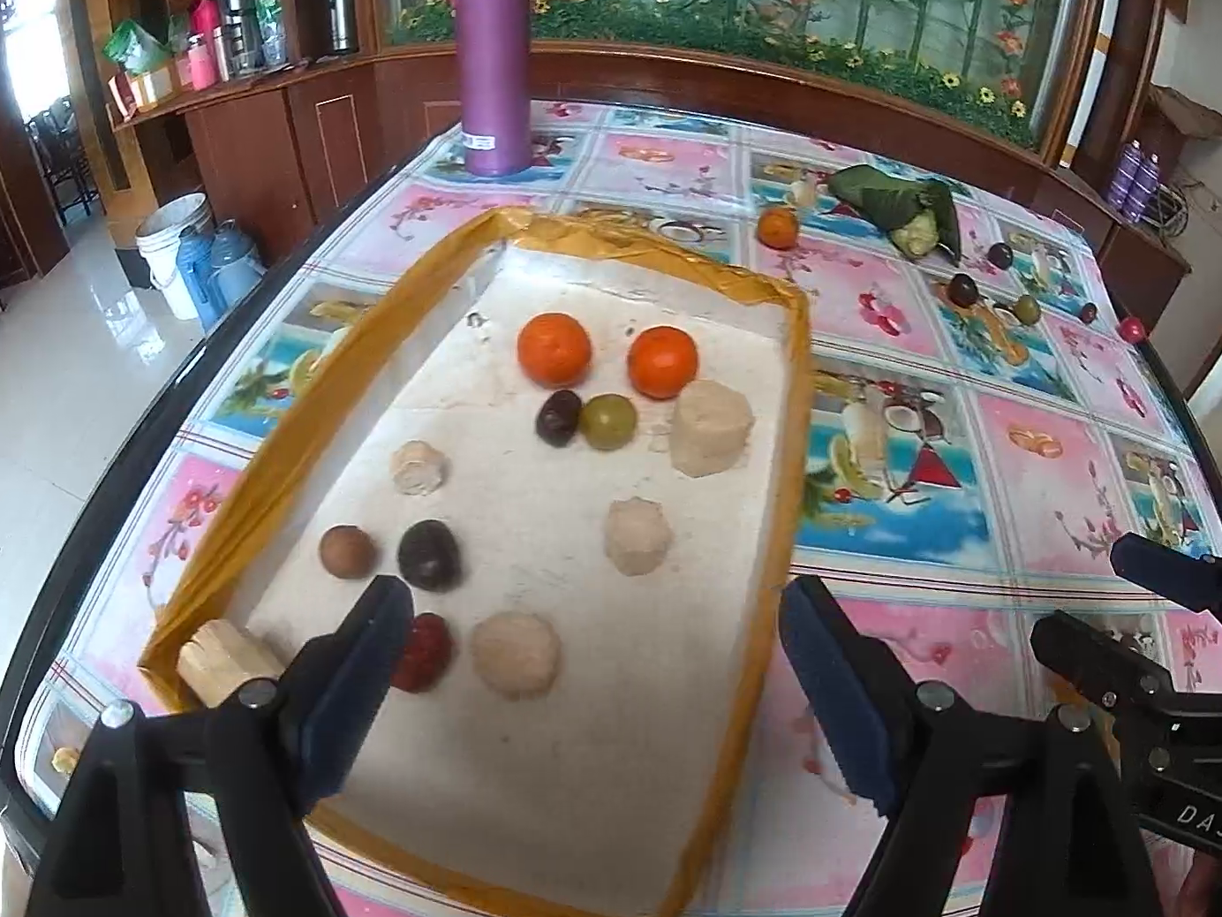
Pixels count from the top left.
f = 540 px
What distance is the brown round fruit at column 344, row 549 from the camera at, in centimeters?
Depth: 18.6 centimeters.

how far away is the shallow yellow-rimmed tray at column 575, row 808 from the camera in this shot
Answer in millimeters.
Approximately 145 millimeters.

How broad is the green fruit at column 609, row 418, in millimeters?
Around 24 millimeters, I'd say.

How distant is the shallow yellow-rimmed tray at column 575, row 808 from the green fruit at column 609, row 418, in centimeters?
Looks like 15.4 centimeters.

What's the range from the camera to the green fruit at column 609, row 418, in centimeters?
It's roughly 23.1 centimeters from the lens.

